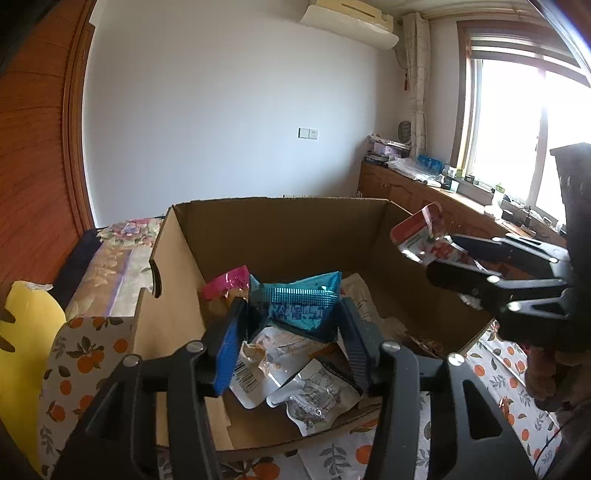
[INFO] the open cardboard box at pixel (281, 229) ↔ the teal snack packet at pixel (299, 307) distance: 18.5 cm.
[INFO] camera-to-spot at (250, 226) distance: 26.9 cm.
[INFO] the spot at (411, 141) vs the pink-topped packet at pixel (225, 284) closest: The pink-topped packet at pixel (225, 284).
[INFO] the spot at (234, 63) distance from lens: 125.3 cm.
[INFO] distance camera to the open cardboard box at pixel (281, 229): 28.4 cm.
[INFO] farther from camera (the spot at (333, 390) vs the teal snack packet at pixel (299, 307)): The spot at (333, 390).
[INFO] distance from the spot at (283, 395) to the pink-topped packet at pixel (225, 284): 13.1 cm.
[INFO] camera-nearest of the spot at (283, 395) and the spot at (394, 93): The spot at (283, 395).
